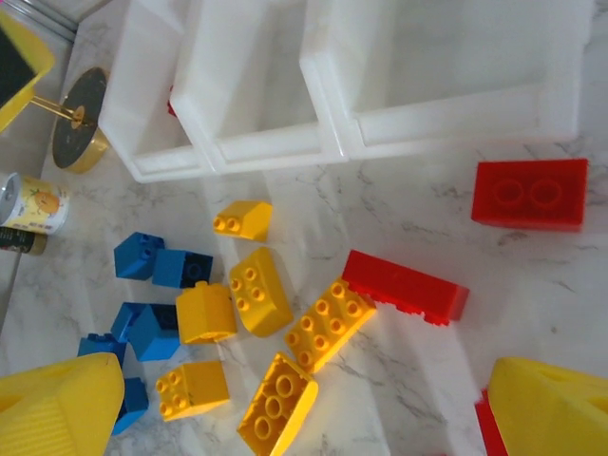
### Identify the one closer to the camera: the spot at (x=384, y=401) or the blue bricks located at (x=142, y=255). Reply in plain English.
Looking at the spot at (x=384, y=401) and the blue bricks located at (x=142, y=255), what sits nearer the lens is the spot at (x=384, y=401).

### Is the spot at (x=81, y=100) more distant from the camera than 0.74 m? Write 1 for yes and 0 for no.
0

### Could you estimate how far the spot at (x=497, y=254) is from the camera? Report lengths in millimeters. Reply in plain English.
The spot at (x=497, y=254) lies at roughly 205 mm from the camera.

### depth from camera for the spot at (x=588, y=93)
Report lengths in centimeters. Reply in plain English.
The estimated depth of the spot at (x=588, y=93) from the camera is 19.6 cm.

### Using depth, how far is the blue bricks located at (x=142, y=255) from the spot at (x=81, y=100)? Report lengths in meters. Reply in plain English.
A straight line from the blue bricks located at (x=142, y=255) to the spot at (x=81, y=100) would be 0.324 m long.

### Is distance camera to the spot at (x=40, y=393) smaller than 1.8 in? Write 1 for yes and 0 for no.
0

